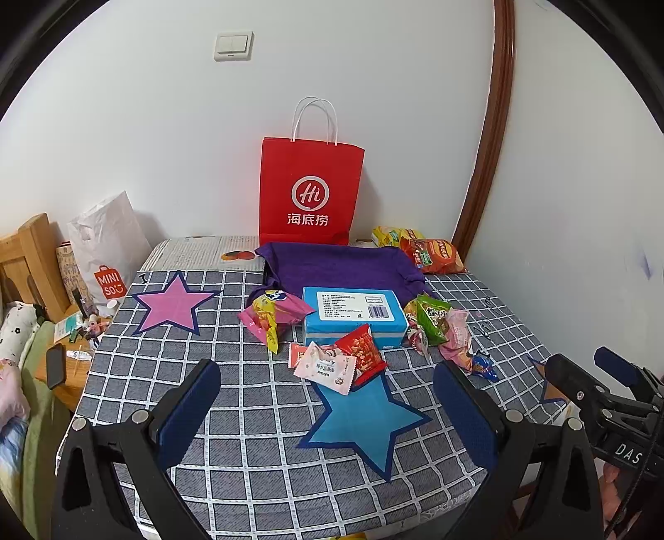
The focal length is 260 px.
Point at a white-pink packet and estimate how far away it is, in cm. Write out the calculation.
Location: (333, 372)
Edge pixels: (302, 357), (353, 377)
Span in pixels = sqrt((353 - 302)**2 + (377 - 357)**2) = 55 px
Actual span ~ 7.5 cm
Depth = focal length * actual span / span in pixels = 260 * 7.5 / 55 = 35.5 cm
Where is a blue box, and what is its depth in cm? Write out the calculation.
Location: (342, 310)
Edge pixels: (306, 316), (405, 320)
Span in pixels = sqrt((405 - 306)**2 + (320 - 316)**2) = 99 px
Actual span ~ 15.2 cm
Depth = focal length * actual span / span in pixels = 260 * 15.2 / 99 = 39.9 cm
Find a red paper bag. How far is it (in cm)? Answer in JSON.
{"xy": [310, 180], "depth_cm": 53.0}
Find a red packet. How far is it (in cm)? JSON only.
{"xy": [358, 344], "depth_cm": 34.7}
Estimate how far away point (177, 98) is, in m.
0.408
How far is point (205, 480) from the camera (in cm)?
19.1
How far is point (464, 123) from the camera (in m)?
0.603
